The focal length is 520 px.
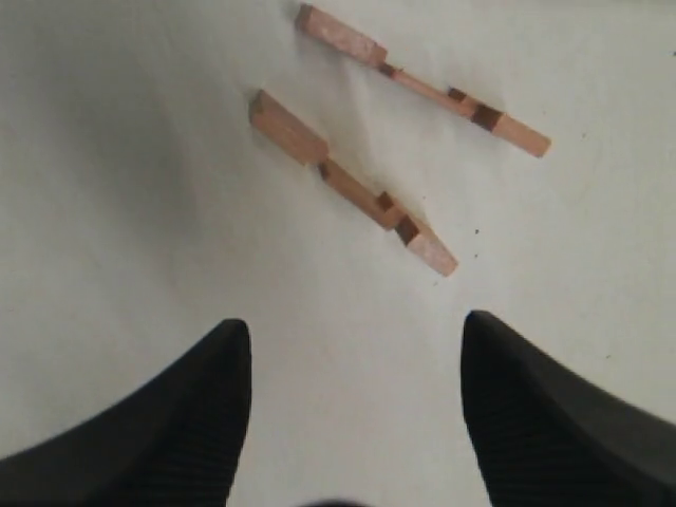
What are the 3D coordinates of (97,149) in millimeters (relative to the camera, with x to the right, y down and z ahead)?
(-70, -24, 153)

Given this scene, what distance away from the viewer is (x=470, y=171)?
174mm

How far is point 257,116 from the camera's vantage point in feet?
0.494

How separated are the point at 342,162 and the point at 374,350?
76 millimetres

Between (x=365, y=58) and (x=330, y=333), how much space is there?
9.9 centimetres

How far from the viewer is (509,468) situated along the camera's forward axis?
0.304 ft

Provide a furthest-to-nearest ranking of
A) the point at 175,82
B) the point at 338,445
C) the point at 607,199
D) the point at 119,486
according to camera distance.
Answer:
1. the point at 338,445
2. the point at 607,199
3. the point at 175,82
4. the point at 119,486

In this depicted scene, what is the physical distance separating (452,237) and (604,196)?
0.056m

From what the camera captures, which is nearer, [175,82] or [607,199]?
[175,82]

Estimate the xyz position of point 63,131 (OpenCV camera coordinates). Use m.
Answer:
(-0.078, -0.029, 0.149)

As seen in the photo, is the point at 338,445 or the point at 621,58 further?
the point at 338,445

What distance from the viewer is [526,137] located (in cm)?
14.5

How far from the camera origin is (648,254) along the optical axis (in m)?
0.200

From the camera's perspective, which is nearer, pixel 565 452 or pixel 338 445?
pixel 565 452

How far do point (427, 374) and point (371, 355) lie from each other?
0.026 m

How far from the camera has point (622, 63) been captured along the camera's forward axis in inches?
6.57

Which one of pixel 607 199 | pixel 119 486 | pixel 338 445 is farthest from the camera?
pixel 338 445

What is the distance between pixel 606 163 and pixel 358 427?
137 mm

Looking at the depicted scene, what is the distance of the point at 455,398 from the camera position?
0.215 meters

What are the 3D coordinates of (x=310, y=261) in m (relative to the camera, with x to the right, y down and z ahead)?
(-0.009, 0.010, 0.178)

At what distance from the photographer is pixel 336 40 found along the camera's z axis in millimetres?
139

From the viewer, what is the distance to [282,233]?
0.566 feet
